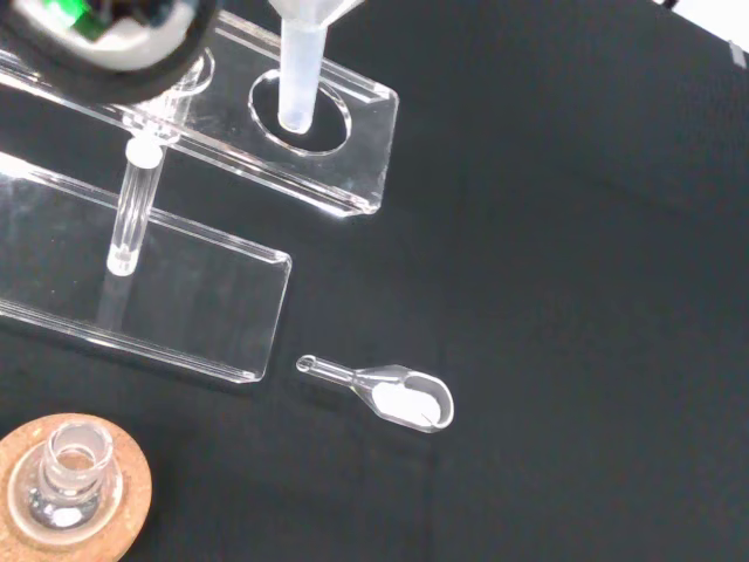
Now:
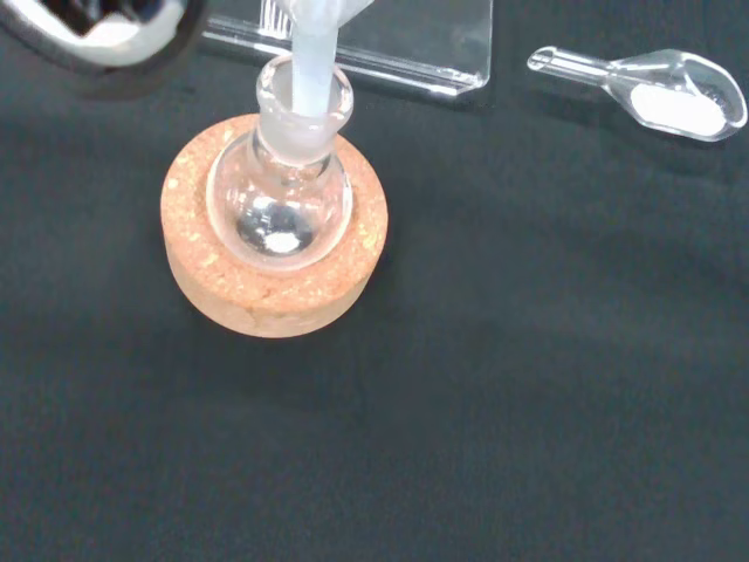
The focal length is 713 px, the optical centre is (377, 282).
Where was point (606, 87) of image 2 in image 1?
[352, 387]
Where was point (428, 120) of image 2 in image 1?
[212, 404]
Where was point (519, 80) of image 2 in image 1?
[290, 374]
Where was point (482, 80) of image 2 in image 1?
[259, 376]
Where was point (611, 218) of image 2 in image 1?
[339, 491]
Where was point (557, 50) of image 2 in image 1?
[316, 359]
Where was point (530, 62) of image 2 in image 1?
[298, 364]
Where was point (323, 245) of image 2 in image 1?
[97, 522]
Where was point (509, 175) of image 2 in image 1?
[267, 452]
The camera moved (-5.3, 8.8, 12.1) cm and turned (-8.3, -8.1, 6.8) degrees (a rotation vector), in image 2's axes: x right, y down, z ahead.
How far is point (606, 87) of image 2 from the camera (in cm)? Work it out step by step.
Same point in image 1: (352, 387)
Lens distortion: small
With the camera's turn undone = (352, 387) rotated by (8.3, 8.1, -6.8) degrees = (459, 280)
Parallax in y = 280 − 87 = 193 px
Pixels from centre = 280 − 282 = -2 px
Depth = (focal length × move down − pixels from centre × move ahead) ÷ parallax = (713 × 8.8 − (-2) × 12.1) ÷ 193 = (6274.4 − (-24.2)) ÷ 193 = 6298.6 ÷ 193 = 32.6 cm
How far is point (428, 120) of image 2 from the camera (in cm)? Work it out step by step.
Same point in image 1: (212, 404)
Lens distortion: small
With the camera's turn undone = (212, 404) rotated by (8.3, 8.1, -6.8) degrees = (326, 310)
Parallax in y = 310 − 120 = 190 px
Pixels from centre = 310 − 282 = 28 px
Depth = (focal length × move down − pixels from centre × move ahead) ÷ parallax = (713 × 8.8 − 28 × 12.1) ÷ 190 = (6274.4 − 338.8) ÷ 190 = 5935.6 ÷ 190 = 31.2 cm
